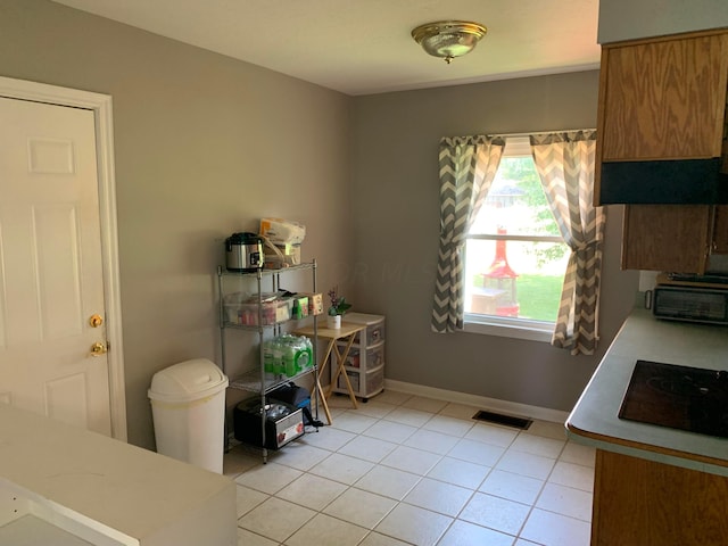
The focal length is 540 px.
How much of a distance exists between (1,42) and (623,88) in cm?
255

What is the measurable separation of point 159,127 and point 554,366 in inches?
123

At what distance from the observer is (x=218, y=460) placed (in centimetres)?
307

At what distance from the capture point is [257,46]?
3.13 metres

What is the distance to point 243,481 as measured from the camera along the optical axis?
3.13m

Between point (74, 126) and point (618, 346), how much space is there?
2816 mm

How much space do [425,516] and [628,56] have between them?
232 centimetres

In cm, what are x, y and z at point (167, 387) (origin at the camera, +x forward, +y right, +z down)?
(287, -105, 61)

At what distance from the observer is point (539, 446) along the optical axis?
360 centimetres

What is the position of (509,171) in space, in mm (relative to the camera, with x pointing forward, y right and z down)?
(4047, 1092, -767)

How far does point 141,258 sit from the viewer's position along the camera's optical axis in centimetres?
293

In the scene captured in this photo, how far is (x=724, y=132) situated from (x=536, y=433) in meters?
2.43

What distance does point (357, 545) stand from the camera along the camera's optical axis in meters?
2.54

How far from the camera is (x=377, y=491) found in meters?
3.03

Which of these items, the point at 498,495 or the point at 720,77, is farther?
the point at 498,495

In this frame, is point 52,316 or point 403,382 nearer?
point 52,316

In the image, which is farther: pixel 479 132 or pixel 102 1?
pixel 479 132

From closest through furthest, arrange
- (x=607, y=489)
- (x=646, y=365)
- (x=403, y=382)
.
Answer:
(x=607, y=489) → (x=646, y=365) → (x=403, y=382)

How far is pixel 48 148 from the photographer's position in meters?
2.46

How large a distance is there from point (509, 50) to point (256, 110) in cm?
166

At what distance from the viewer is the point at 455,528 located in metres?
2.68

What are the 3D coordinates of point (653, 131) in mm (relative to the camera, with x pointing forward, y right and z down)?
(2004, 1080, -528)

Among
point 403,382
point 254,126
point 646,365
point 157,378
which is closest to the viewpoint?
point 646,365
